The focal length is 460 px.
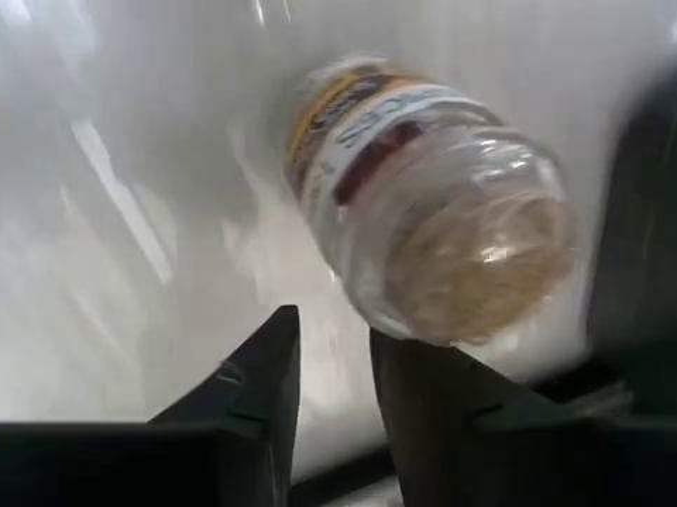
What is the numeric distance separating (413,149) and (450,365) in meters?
0.036

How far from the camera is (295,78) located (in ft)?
0.355

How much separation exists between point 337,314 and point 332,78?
0.270ft

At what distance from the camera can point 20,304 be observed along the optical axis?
118 mm

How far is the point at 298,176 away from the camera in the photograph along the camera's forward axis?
0.099m

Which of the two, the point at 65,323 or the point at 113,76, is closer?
the point at 113,76

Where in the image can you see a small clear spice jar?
(430,211)

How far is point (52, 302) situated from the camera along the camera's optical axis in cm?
12.1

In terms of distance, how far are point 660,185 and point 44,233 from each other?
0.164 metres

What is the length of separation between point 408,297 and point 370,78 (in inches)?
1.89

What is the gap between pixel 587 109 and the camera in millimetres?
140

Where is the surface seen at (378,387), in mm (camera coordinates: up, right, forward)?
(-29, 8, 101)

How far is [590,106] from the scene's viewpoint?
14.1 centimetres

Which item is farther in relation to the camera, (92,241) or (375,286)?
(92,241)

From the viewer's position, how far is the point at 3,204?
0.336 ft

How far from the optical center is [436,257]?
7.2cm

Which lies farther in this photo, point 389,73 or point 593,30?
point 593,30

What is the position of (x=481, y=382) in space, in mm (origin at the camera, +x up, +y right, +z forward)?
(-19, 21, 71)
